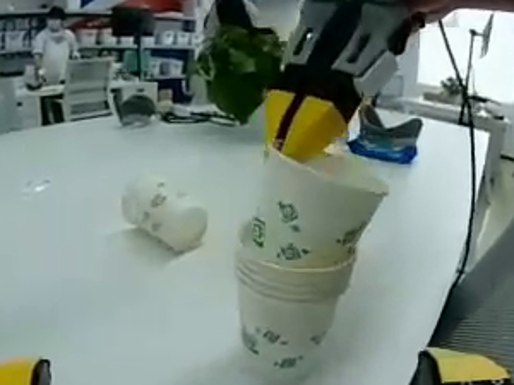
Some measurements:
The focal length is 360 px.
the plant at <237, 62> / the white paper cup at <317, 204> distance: 72.9 centimeters
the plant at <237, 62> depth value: 82.8 centimeters
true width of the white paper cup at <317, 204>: 6.0 centimeters
